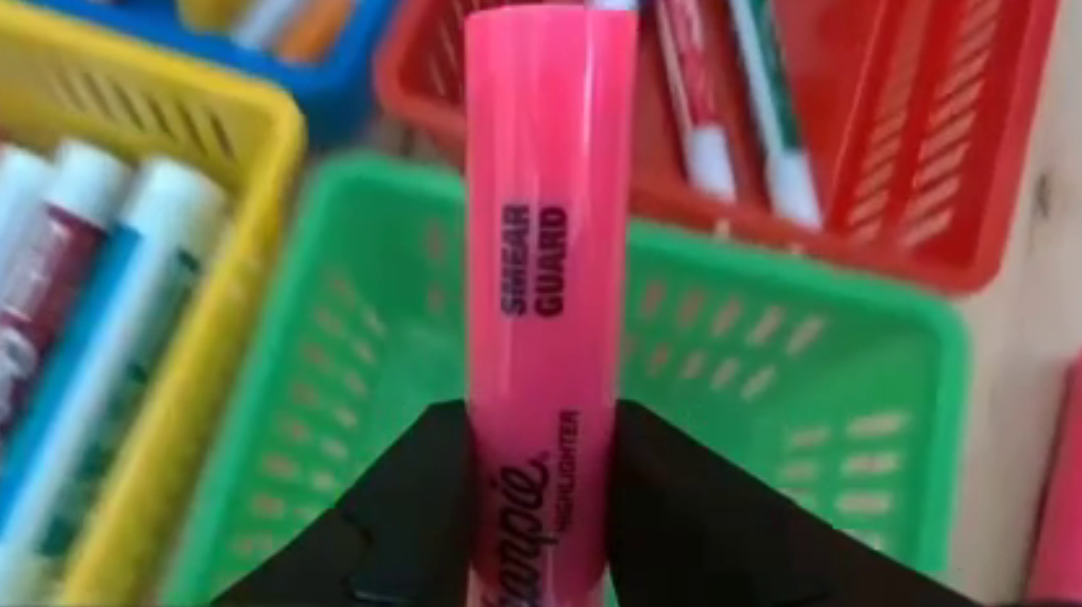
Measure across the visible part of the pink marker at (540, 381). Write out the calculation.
Physical size ≈ 1.6 cm
Edge pixels: (468, 381), (616, 381)
Size in the image = 616 - 468 = 148 px
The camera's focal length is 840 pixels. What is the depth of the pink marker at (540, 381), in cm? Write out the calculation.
Distance = focal length × physical size / size in the image = 840 × 1.6 / 148 = 9.1 cm
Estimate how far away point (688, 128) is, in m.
0.199
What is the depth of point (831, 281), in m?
0.139
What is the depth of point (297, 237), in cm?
14.4
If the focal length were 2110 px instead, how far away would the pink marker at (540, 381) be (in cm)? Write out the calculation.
Distance = focal length × physical size / size in the image = 2110 × 1.6 / 148 = 22.8 cm
